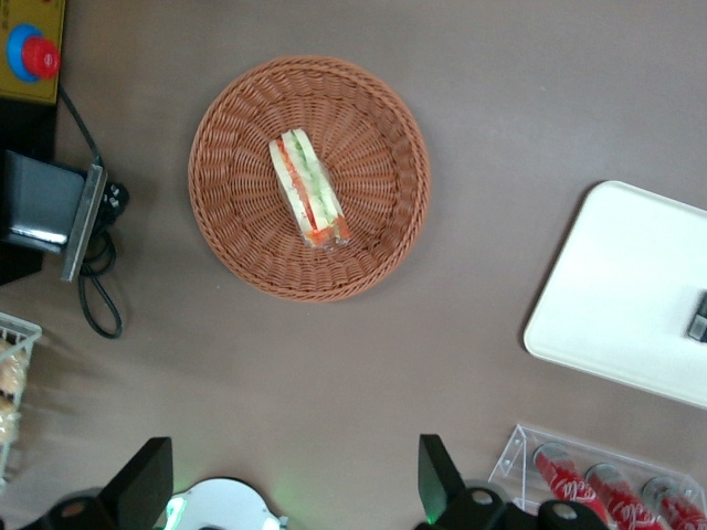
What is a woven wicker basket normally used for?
Holding or carrying items
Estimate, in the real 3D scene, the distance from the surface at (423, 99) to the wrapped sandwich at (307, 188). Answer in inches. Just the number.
7.7
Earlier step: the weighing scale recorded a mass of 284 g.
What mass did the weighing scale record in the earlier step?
The scale recorded a mass of 284 g.
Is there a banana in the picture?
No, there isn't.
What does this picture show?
A top-down view of a greyish-brown surface with a wrapped sandwich in a round wicker basket, a white tray, red cans in a clear container, and some equipment with a red button at the left.
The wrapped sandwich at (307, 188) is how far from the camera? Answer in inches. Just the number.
19.0
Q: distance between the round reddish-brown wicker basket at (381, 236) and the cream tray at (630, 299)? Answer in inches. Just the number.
14.6
